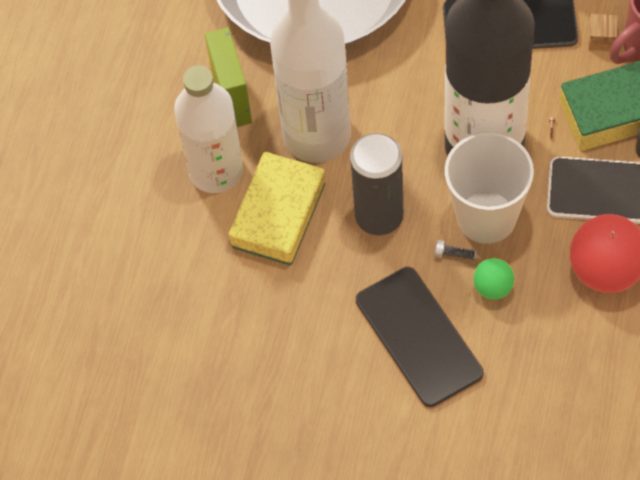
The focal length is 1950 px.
depth of the ball at <493, 278> (meters): 2.02
depth of the sponge at <277, 208> (meters): 2.08
depth of the mug at <628, 37> (meters): 2.11
depth of the box at <228, 72> (meters): 2.10
depth of pixel <559, 33> (meters): 2.19
depth of pixel <246, 451> (meters): 1.99
measured depth of pixel <457, 14> (meters): 1.92
